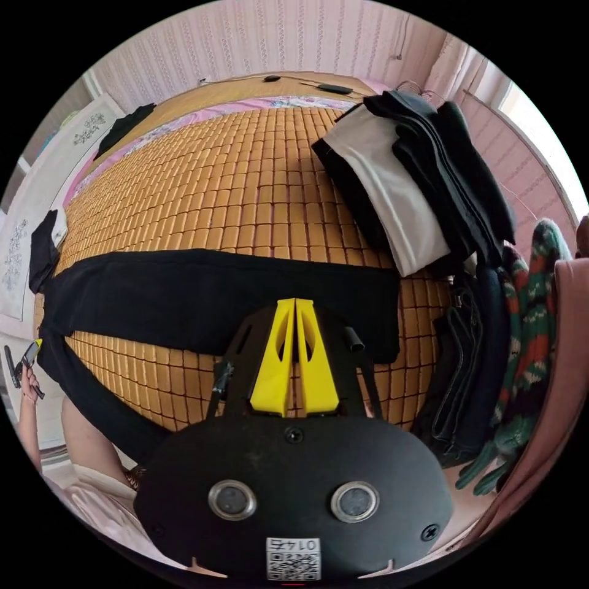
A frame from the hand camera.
[request] Locate a bamboo mat and estimate the distance from the camera (inches).
[reply] (245, 184), 9.2 in
[request] Tell me how far into the scene the point at (204, 302) sits, measured from the camera. (Unit: inches)
[reply] 7.4 in
[request] Camera distance of the point at (355, 157) in inches?
[reply] 5.6 in
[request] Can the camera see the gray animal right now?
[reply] no
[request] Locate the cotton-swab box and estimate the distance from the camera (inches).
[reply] I'd need a view that shows the cotton-swab box, and this one doesn't.
